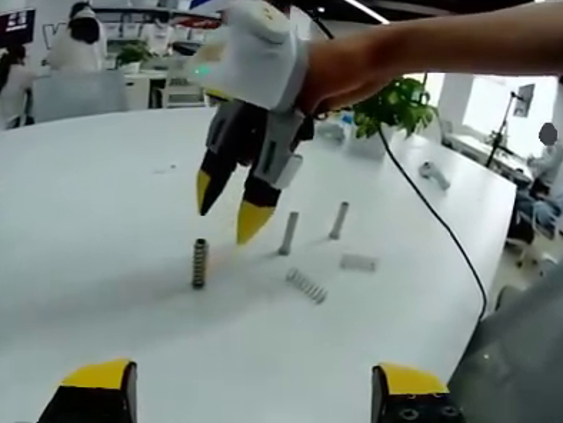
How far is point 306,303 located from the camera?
322 mm

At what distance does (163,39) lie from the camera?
3839 millimetres

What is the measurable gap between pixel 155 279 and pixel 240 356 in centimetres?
13.2

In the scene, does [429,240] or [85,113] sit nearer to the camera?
[429,240]

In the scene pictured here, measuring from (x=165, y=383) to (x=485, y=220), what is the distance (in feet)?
2.799

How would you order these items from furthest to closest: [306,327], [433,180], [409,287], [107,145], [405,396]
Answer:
[433,180], [107,145], [409,287], [306,327], [405,396]

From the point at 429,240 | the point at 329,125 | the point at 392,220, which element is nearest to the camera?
the point at 429,240

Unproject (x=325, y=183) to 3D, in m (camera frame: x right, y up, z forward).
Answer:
(0.096, 0.062, 0.662)

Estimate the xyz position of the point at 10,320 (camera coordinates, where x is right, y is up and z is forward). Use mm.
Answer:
(-265, -104, 193)

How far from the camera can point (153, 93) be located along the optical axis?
112.65 inches

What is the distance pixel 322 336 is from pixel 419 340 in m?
0.121

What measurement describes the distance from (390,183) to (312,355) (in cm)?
61.4

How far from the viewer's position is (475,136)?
463.4 centimetres

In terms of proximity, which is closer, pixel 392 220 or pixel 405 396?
pixel 405 396

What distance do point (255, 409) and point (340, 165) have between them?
0.705m

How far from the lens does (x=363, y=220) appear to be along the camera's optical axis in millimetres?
539

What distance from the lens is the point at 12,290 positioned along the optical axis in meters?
0.223

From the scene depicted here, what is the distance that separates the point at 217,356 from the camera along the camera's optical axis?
23.9cm

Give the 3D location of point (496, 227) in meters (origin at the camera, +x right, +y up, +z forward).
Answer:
(0.606, -0.035, 0.691)

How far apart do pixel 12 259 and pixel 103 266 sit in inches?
5.30

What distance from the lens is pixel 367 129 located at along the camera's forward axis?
898 mm

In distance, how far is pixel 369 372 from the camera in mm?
252

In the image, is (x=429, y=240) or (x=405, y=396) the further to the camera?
(x=429, y=240)
